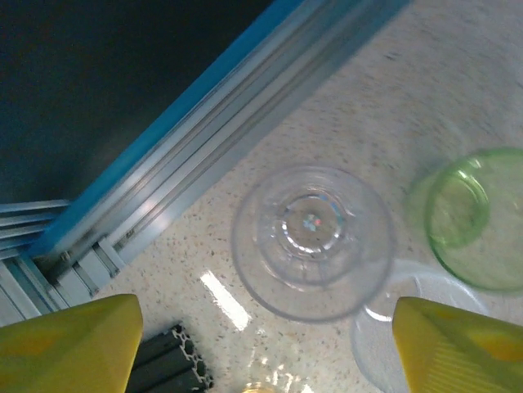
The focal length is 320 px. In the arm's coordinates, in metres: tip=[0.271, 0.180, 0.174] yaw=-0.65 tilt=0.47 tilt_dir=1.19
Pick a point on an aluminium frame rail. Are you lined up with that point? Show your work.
Aluminium frame rail: at (204, 155)
Spot straight below the gripper: (294, 236)
Gap right in the image ≈ -0.077 m
Gap up in the image ≈ 0.065 m
Image right, in the arm's axes = (cos(yaw), sin(yaw)) = (cos(-0.65), sin(-0.65)) = (0.796, -0.605)
Image up, in the arm's axes = (-sin(yaw), cos(yaw)) = (0.605, 0.796)
Move = gap right · image right + gap up · image up = -0.077 · (0.796, -0.605) + 0.065 · (0.605, 0.796) = (-0.022, 0.098) m
Target = tip + move = (0.271, 0.180) + (-0.022, 0.098) = (0.249, 0.278) m
Distance to move = √((-0.022)² + 0.098²) = 0.100 m
Lined up (within 0.02 m)? 0.100 ≥ 0.02, so no
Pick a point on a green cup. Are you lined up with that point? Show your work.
Green cup: at (474, 217)
Spot straight below the gripper: (294, 236)
Gap right in the image ≈ 0.111 m
Gap up in the image ≈ 0.019 m
Image right, in the arm's axes = (cos(yaw), sin(yaw)) = (cos(-0.65), sin(-0.65)) = (0.796, -0.605)
Image up, in the arm's axes = (-sin(yaw), cos(yaw)) = (0.605, 0.796)
Move = gap right · image right + gap up · image up = 0.111 · (0.796, -0.605) + 0.019 · (0.605, 0.796) = (0.100, -0.052) m
Target = tip + move = (0.271, 0.180) + (0.100, -0.052) = (0.371, 0.128) m
Distance to move = √(0.100² + (-0.052)²) = 0.113 m
Lined up (within 0.02 m)? 0.113 ≥ 0.02, so no
